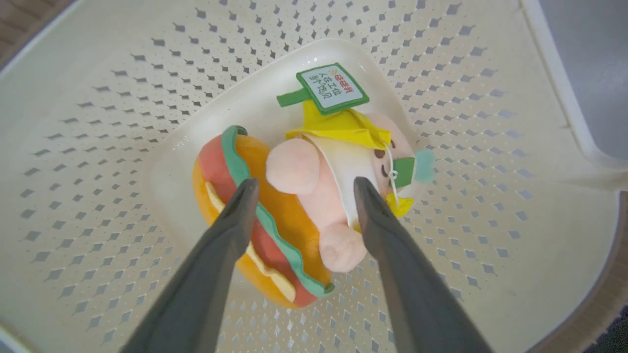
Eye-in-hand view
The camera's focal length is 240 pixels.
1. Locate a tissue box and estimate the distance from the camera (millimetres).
The camera can't see the tissue box from here.
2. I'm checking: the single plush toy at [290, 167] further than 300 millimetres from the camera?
no
